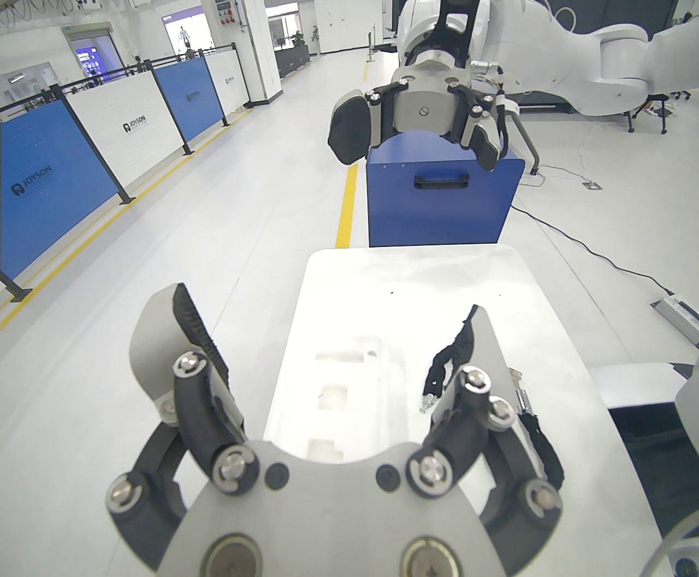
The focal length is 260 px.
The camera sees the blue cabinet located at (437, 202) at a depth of 74.0cm.
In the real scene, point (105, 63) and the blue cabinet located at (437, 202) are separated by 590.9cm, point to point.
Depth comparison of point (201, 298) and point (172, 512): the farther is point (201, 298).
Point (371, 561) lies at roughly 4.4cm from the camera.
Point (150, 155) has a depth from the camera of 316.6cm.
